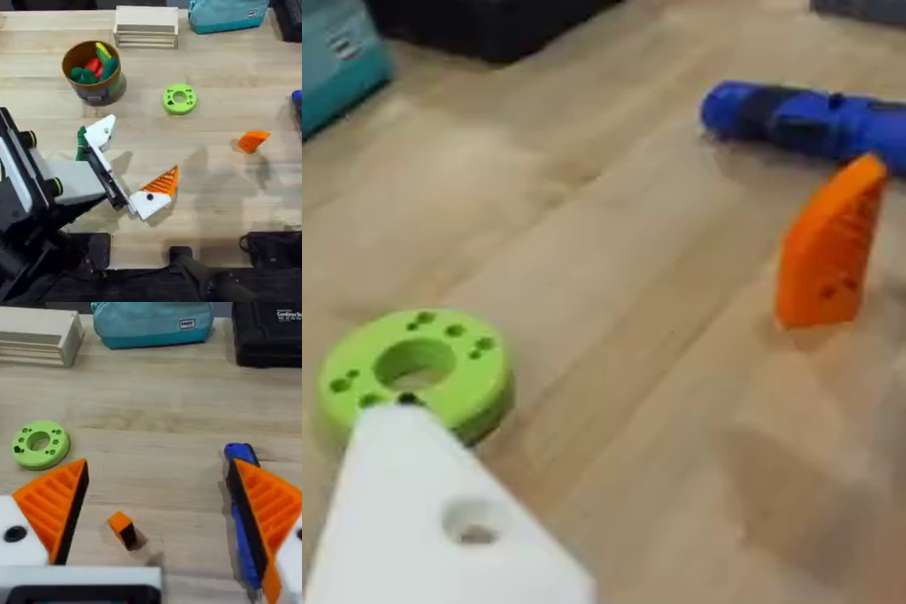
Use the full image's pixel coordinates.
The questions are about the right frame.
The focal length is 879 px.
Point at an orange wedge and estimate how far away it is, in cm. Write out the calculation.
Position in the image: (832, 242)
Opposite edges: (808, 327), (844, 164)
Span in pixels = √((844 − 808)² + (327 − 164)²) = 167 px
Actual span ≈ 8.5 cm
Depth = focal length × actual span / span in pixels = 879 × 8.5 / 167 = 44.7 cm
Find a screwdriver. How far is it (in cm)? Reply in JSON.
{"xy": [863, 129], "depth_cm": 55.8}
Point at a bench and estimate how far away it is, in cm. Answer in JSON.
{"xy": [621, 281], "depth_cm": 49.2}
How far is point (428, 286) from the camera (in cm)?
49.2
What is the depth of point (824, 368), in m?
0.431
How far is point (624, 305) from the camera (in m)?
0.474
